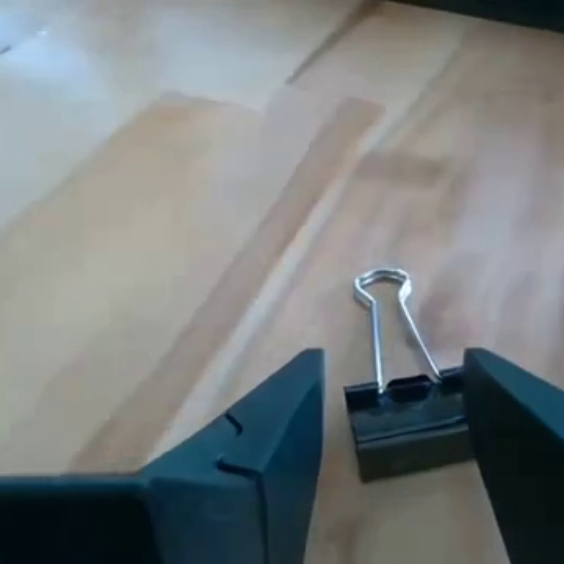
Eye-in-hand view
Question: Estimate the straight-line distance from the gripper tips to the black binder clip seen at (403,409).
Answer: 0.9 centimeters.

